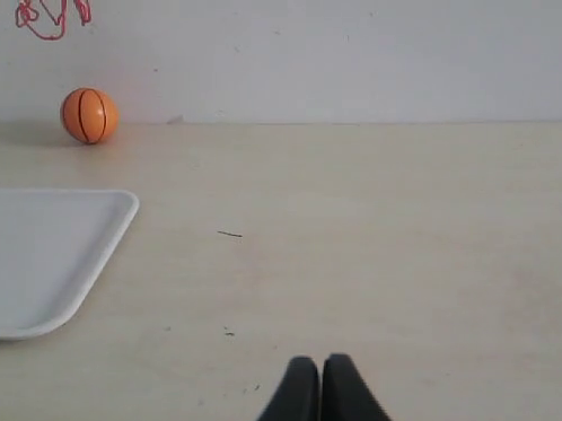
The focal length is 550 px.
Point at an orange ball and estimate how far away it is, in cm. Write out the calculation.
Position in the image: (89, 113)
Opposite edges: (89, 88), (89, 143)
Span in pixels = 143 - 88 = 55 px
Real span ≈ 5.9 cm
Distance from the camera = focal length * real span / span in pixels = 550 * 5.9 / 55 = 59.0 cm
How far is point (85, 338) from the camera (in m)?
0.378
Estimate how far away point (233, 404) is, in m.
0.329
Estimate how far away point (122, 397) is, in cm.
33.6
